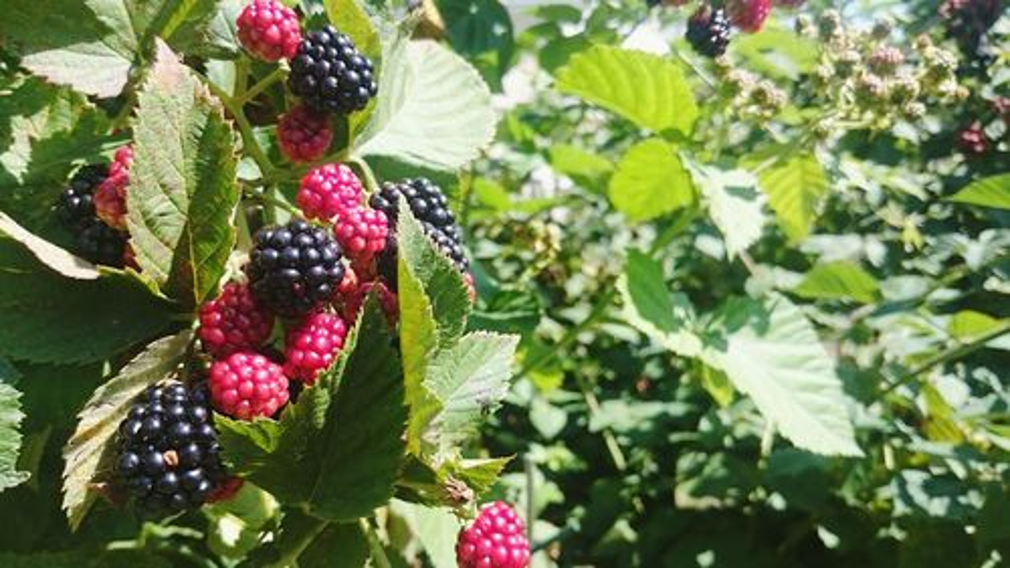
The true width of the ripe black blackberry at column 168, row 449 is 18 millimeters.
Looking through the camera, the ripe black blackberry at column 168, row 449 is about 287 millimeters away.
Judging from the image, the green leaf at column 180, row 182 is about 49 millimeters long.
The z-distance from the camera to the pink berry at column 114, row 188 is 310 millimeters.
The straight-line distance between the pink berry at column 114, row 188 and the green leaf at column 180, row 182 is 18 millimeters.
